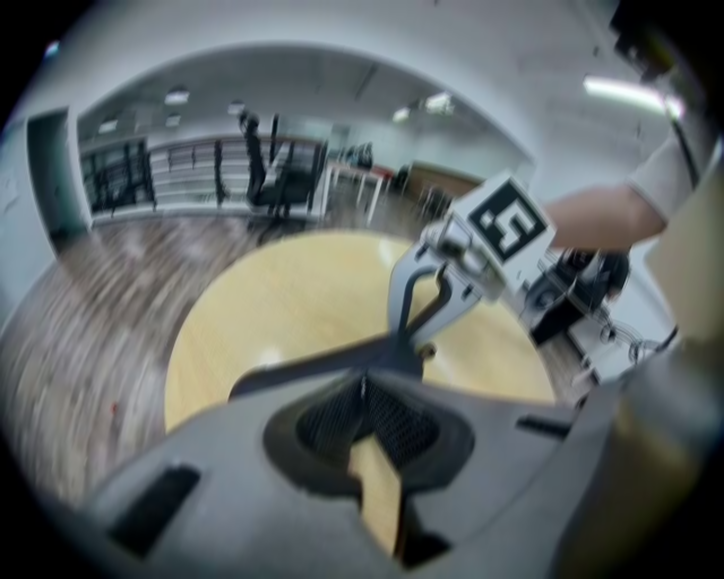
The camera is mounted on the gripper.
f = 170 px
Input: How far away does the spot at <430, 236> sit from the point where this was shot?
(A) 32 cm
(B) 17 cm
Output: B
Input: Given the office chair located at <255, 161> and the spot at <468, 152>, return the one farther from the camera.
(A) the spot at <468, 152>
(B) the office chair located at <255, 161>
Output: A
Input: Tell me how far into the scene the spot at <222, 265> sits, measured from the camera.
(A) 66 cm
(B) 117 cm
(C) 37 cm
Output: B
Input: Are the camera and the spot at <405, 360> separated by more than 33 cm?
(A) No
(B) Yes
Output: A
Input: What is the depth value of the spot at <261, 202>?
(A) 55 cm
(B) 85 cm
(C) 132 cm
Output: C
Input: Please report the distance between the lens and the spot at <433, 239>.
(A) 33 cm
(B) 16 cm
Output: B
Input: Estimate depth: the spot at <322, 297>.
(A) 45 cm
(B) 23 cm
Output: B
